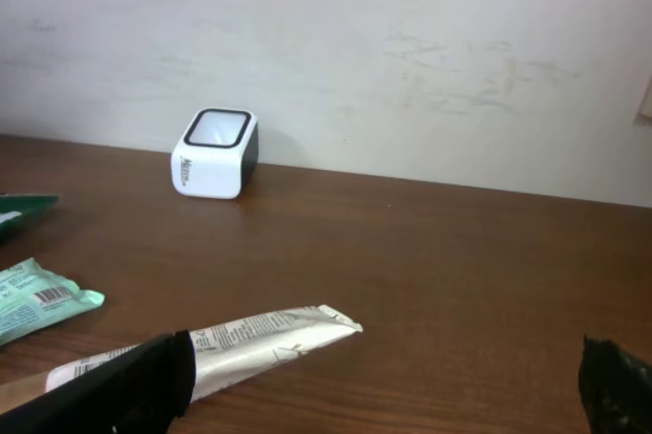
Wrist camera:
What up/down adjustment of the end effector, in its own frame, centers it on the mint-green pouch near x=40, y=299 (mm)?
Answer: Down 113 millimeters
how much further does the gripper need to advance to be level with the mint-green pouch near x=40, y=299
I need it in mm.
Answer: About 172 millimeters
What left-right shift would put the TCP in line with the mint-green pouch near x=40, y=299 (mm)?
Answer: Left 262 millimeters
